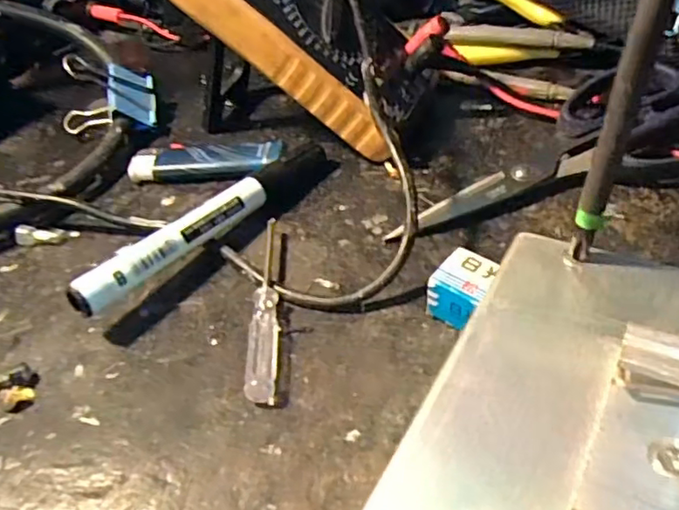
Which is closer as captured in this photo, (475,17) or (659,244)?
(659,244)

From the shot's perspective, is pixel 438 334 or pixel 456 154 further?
pixel 456 154

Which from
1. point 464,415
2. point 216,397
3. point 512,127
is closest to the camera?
point 464,415

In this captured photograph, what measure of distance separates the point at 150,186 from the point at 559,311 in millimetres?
245

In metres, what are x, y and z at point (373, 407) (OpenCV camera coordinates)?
(0.012, 0.052, 0.207)

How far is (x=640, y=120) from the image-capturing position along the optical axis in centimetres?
29.2

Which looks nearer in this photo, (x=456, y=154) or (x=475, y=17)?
(x=456, y=154)

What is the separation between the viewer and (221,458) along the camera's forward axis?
0.644ft

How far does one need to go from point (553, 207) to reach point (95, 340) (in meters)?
0.20

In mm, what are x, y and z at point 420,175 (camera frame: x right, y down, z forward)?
(41, -40, 305)

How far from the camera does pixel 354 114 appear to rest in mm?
296

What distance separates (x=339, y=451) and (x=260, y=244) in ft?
0.36

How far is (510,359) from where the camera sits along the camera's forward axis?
0.13m

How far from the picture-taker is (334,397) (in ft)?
0.69

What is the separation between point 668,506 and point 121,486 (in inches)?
6.24

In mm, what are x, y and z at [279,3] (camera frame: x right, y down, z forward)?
(-29, -120, 289)

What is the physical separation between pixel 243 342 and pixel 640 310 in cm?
14.6

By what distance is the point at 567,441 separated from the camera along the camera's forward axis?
11.1 cm

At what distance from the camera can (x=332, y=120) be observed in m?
0.30

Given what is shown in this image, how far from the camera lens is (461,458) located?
0.11 meters

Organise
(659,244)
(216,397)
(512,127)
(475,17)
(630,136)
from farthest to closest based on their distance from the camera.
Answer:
1. (475,17)
2. (512,127)
3. (630,136)
4. (659,244)
5. (216,397)

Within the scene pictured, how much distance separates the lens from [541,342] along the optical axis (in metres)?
0.13

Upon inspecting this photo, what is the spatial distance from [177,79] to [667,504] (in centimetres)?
39.3
